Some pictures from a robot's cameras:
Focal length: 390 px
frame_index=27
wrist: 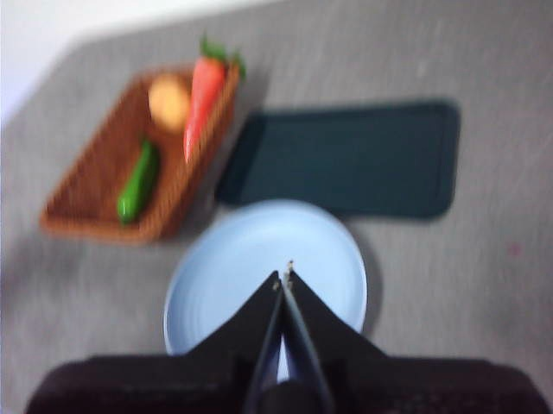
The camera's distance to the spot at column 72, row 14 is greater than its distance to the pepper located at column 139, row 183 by 38.8 cm.
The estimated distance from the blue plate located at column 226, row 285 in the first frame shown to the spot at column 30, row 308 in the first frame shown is 27.0 cm.
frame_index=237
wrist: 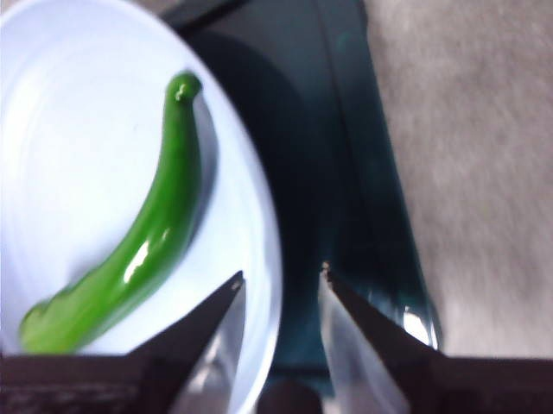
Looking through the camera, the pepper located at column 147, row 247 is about 14.9 cm away.
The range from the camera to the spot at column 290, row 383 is 16.4 cm.
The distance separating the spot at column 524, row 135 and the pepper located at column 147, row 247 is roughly 13.2 cm.
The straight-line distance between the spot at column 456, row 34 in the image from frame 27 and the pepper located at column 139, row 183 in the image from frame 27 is 44.4 cm.
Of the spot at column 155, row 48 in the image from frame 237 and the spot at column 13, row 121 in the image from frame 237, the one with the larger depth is the spot at column 13, row 121 in the image from frame 237.
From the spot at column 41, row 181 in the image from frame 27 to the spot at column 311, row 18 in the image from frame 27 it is 51.5 cm.
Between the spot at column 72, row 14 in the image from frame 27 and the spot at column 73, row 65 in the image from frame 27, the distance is 12.2 cm.
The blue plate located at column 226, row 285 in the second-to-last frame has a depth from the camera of 41.0 cm.
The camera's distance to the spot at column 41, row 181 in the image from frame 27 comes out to 64.2 cm.
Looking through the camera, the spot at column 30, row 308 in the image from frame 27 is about 48.7 cm away.
